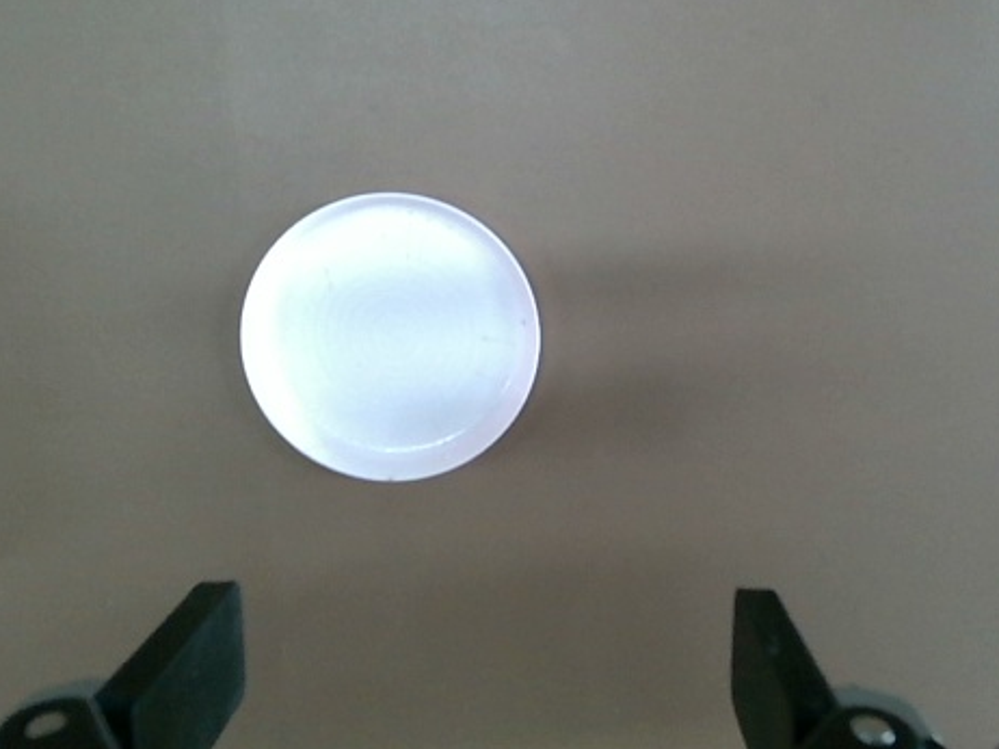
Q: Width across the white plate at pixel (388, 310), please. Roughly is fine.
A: ~7 in
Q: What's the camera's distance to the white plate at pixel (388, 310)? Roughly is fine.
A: ~21 in
